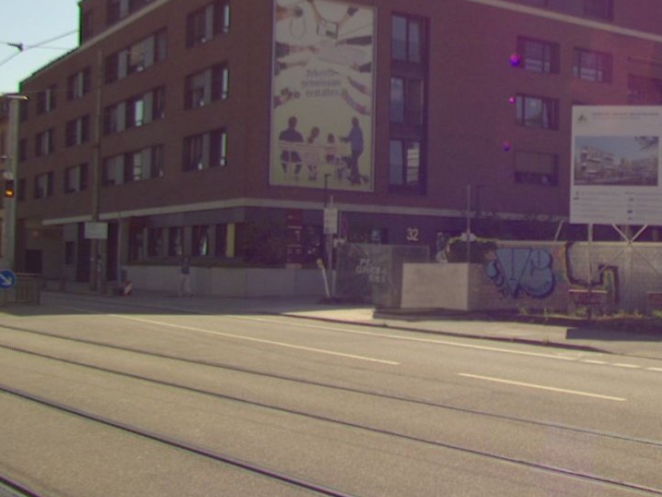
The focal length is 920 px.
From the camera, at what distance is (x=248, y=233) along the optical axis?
38797mm

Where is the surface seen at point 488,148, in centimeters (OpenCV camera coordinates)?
(790, -484, 4532)

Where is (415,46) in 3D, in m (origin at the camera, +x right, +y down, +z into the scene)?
(4.25, -9.70, 45.39)

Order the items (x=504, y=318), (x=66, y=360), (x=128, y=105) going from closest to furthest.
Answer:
(x=66, y=360)
(x=504, y=318)
(x=128, y=105)

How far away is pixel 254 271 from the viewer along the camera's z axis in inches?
1528

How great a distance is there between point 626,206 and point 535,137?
2445 centimetres

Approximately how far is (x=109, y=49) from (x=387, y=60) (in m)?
20.4

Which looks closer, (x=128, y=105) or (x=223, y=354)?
(x=223, y=354)

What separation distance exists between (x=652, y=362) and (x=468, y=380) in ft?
17.0

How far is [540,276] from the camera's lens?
2465 cm

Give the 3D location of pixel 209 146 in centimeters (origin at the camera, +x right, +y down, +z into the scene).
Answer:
(-541, -457, 4357)

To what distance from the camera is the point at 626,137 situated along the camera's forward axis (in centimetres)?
2281

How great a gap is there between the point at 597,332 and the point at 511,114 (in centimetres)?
2689

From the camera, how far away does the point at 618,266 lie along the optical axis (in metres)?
23.9

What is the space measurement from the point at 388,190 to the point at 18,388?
32492 mm

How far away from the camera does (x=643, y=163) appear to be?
74.4ft

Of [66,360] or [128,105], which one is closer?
[66,360]

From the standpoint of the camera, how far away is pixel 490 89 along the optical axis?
4544cm

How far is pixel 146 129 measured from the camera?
50.4 m

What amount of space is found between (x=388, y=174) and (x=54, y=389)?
32430 millimetres

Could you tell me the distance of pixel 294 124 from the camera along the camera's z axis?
135ft

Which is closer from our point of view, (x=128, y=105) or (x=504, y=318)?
(x=504, y=318)

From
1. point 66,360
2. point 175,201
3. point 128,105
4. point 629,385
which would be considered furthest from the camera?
point 128,105
